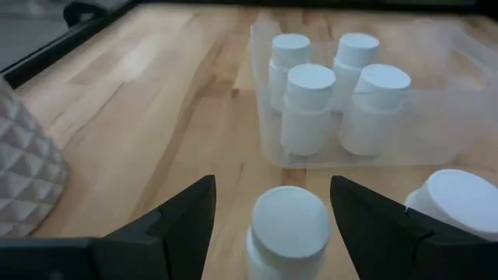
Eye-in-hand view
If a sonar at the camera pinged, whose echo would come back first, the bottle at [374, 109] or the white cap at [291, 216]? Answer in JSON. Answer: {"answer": "the white cap"}
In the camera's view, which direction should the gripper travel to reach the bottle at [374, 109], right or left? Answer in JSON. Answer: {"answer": "right"}
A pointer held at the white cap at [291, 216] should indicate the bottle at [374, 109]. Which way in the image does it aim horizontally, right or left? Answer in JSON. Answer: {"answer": "right"}
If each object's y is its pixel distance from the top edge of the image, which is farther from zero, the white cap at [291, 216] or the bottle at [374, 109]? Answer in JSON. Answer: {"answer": "the white cap"}
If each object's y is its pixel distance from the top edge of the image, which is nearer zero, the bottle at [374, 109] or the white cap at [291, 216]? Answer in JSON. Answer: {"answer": "the bottle"}
